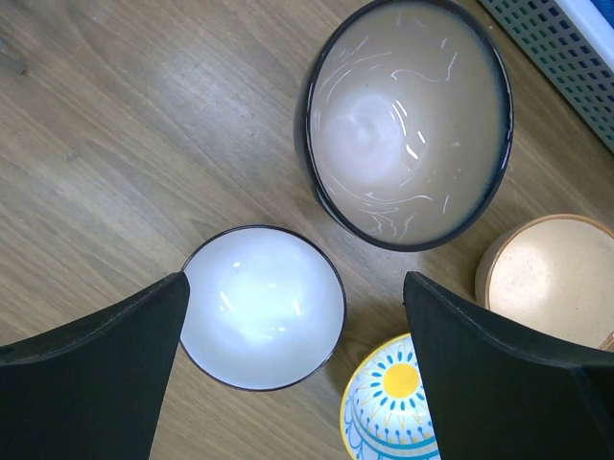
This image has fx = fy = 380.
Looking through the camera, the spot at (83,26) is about 27.7 cm away.
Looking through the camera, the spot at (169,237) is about 29.8 cm away.
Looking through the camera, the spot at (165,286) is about 12.7 cm away.
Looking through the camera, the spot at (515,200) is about 32.0 cm away.
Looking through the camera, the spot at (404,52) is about 18.9 cm away.
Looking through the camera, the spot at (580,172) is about 32.3 cm away.
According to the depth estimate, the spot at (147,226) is 29.6 cm from the camera.
